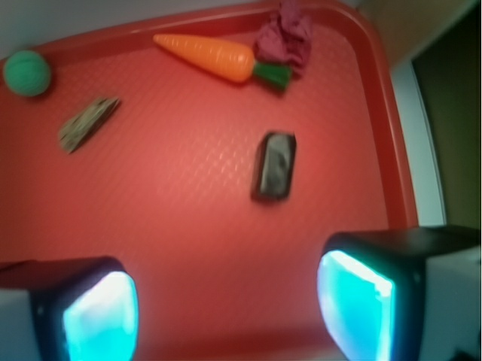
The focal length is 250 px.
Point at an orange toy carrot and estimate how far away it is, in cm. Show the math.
Pixel: (215, 56)
Edge pixels: (215, 73), (228, 40)
Size in the image = √((228 − 215)² + (73 − 40)²) = 35 px
Physical size ≈ 2.8 cm
Distance from the camera = focal length × physical size / size in the image = 250 × 2.8 / 35 = 20.0 cm
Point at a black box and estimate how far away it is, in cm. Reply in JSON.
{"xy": [274, 165], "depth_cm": 17.1}
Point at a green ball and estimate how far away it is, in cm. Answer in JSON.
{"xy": [27, 72], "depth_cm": 18.8}
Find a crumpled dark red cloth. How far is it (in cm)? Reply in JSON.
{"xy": [286, 37], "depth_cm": 18.8}
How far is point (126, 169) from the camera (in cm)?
21.3
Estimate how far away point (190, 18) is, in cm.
20.5
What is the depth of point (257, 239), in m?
0.205
